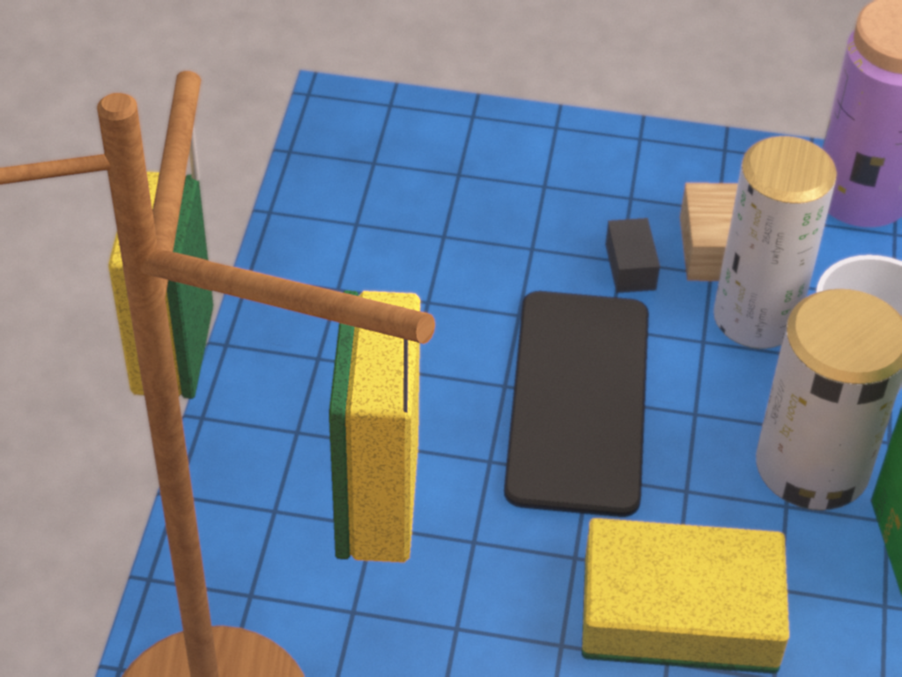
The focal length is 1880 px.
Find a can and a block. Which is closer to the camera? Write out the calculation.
Can: at (831, 398), depth ≈ 99.0 cm
Block: at (632, 255), depth ≈ 116.4 cm
Comparison: 99.0 < 116.4
Closer: can
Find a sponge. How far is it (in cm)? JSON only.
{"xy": [373, 440], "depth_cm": 67.8}
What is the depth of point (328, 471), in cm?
108.0
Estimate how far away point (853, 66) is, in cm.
112.9
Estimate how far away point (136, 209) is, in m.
0.676
